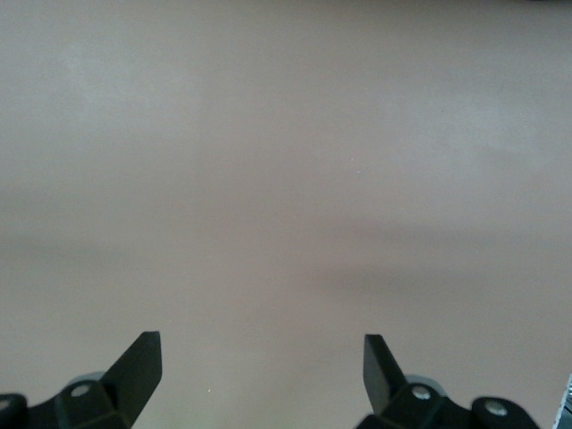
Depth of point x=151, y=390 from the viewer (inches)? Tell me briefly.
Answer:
Around 5.5 inches.
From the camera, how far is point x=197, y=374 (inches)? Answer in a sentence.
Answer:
The depth is 24.8 inches.
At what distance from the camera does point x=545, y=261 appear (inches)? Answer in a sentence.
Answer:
It's 24.0 inches away.
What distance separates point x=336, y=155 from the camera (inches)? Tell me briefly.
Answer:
Maybe 21.9 inches.
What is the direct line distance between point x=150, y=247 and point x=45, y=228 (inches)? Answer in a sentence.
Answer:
I'd say 6.7 inches.
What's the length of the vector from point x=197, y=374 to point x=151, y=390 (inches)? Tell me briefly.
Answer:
About 21.6 inches apart.
